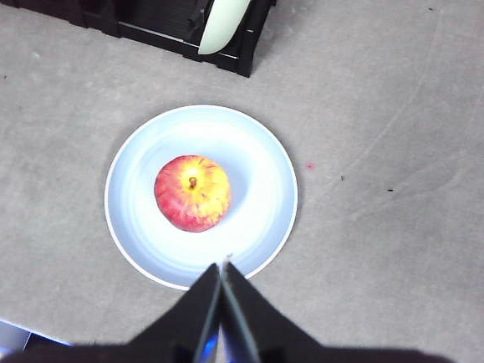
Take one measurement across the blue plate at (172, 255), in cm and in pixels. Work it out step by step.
Physical size ≈ 19.9 cm
Edges: (106, 212), (295, 177)
Size in pixels = √((295 − 106)² + (212 − 177)²) = 192 px
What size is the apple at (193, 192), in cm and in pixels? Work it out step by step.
Physical size ≈ 7.0 cm
Edges: (165, 164), (220, 219)
Size in pixels = √((220 − 165)² + (219 − 164)²) = 78 px
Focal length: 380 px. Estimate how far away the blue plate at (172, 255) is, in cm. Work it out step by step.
Depth = focal length × physical size / size in pixels = 380 × 19.9 / 192 = 39.4 cm
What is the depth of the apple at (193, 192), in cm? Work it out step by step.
Depth = focal length × physical size / size in pixels = 380 × 7.0 / 78 = 34.1 cm
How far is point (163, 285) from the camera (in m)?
0.390
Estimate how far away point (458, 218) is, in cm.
40.4
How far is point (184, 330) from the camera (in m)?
0.084
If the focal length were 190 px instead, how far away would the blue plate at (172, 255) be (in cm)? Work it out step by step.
Depth = focal length × physical size / size in pixels = 190 × 19.9 / 192 = 19.7 cm
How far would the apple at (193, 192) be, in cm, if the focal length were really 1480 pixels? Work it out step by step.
Depth = focal length × physical size / size in pixels = 1480 × 7.0 / 78 = 132.8 cm
